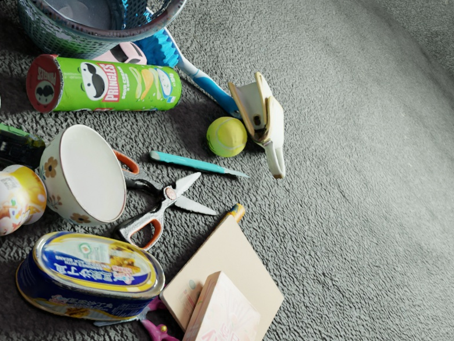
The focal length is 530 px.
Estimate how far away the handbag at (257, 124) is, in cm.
91.1
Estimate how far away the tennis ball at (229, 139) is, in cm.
86.0
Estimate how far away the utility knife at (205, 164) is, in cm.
81.5
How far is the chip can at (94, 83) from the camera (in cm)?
73.9
